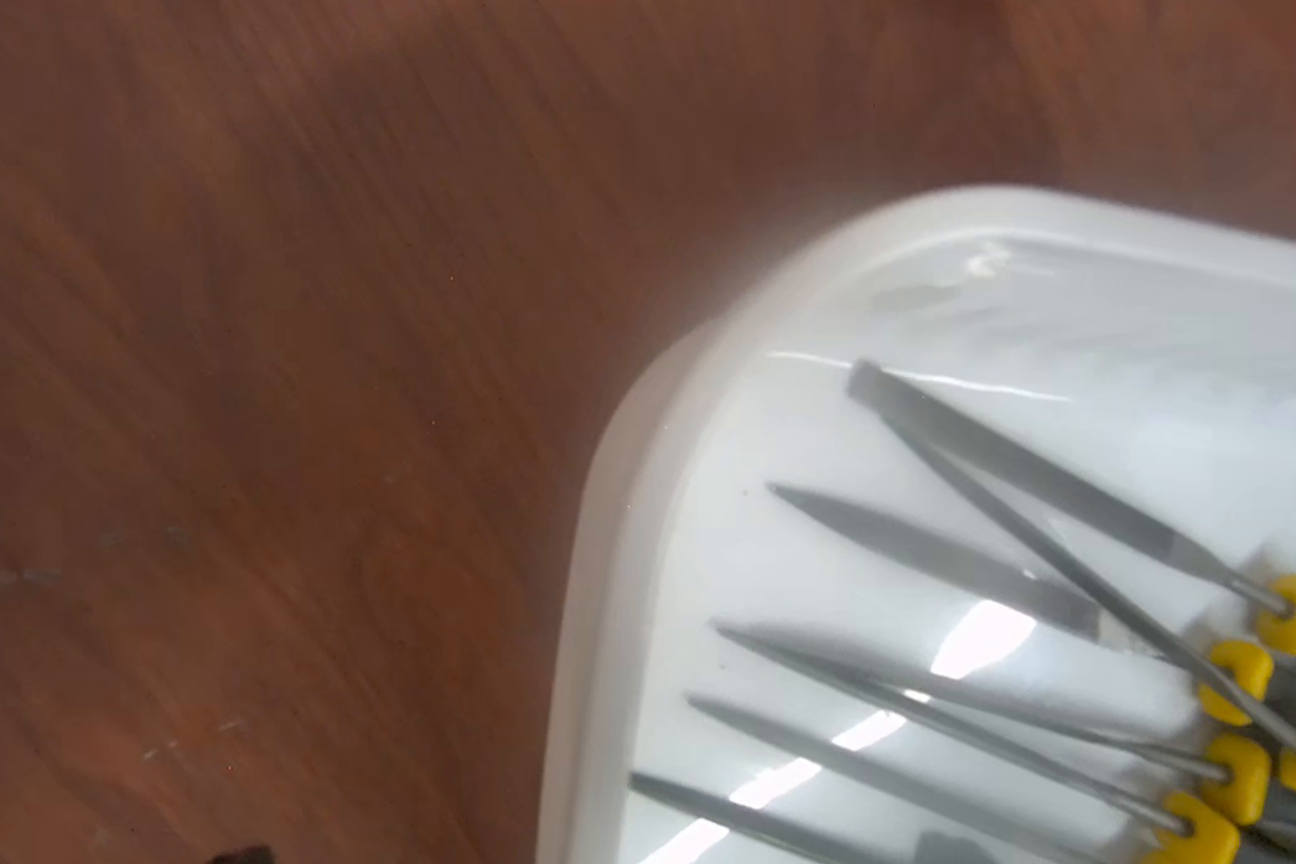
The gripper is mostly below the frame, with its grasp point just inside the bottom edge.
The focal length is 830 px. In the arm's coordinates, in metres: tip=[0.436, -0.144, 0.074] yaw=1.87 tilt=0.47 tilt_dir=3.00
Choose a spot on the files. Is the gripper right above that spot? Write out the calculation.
Files: at (1102, 733)
Going straight down, the gripper lands at: (538, 664)
Error right in the image ≈ 0.121 m
Error up in the image ≈ -0.024 m
Image right, in the arm's axes = (cos(yaw), sin(yaw)) = (cos(1.87), sin(1.87)) = (-0.295, 0.956)
Image up, in the arm's axes = (-sin(yaw), cos(yaw)) = (-0.956, -0.295)
Move = error right * image right + error up * image up = 0.121 * (-0.295, 0.956) + (-0.024) * (-0.956, -0.295) = (-0.013, 0.123) m
New position = tip + move = (0.436, -0.144) + (-0.013, 0.123) = (0.423, -0.021) m
Length of the move = sqrt((-0.013)^2 + 0.123^2) = 0.124 m
Lined up (within 0.02 m)? 0.124 >= 0.02, so no
